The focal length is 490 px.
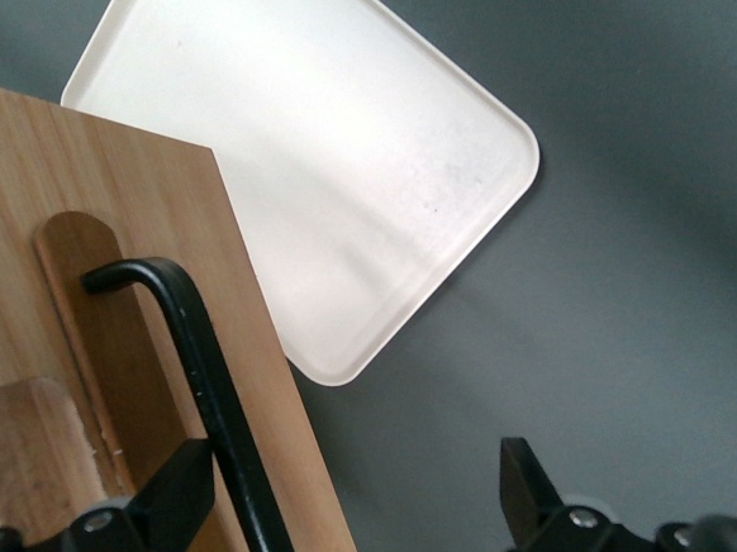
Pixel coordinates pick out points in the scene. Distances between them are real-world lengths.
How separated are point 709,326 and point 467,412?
7.40 inches

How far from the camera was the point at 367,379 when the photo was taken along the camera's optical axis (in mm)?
420

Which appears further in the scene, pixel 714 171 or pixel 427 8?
pixel 427 8

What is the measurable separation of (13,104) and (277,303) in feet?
0.938

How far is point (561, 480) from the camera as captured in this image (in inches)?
15.02

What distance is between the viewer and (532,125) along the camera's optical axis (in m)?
0.354

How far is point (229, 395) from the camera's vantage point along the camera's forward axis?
14.6cm

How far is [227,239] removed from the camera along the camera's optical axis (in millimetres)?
232

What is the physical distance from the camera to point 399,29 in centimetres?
37.2

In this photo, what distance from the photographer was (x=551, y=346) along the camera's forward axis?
371mm

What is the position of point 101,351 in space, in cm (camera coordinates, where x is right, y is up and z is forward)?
(-8.2, -2.3, 15.2)

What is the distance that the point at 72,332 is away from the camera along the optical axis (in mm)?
147

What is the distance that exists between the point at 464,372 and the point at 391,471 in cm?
11.3

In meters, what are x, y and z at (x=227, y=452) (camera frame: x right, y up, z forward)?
(-0.040, -0.051, 0.140)

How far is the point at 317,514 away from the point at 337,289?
22.0 cm

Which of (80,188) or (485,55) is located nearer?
(80,188)

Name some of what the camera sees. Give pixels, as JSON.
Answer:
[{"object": "thin black wire handle", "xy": [198, 356]}]

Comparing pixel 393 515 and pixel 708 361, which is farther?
pixel 393 515
